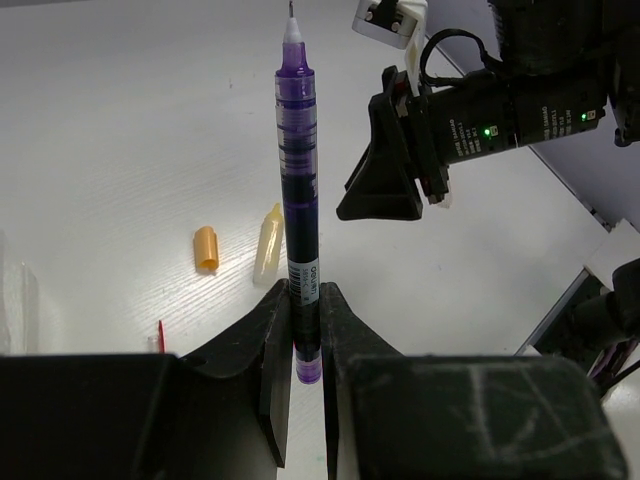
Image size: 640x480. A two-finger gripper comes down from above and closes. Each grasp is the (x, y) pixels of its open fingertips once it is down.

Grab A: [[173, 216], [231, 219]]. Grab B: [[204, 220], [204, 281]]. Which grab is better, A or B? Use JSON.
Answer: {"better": "B", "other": "misses"}

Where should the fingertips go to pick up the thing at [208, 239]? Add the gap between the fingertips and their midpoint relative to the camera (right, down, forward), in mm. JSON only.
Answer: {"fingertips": [[183, 251], [226, 249]], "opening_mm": 43, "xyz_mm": [-122, 5, 405]}

